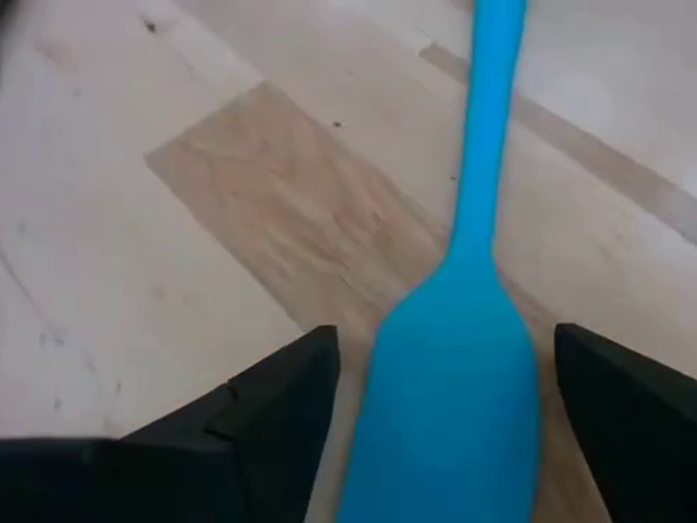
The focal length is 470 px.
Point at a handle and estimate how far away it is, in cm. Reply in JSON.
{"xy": [504, 38], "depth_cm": 15.0}
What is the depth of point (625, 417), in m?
0.077
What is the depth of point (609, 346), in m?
0.091
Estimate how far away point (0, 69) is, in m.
0.155
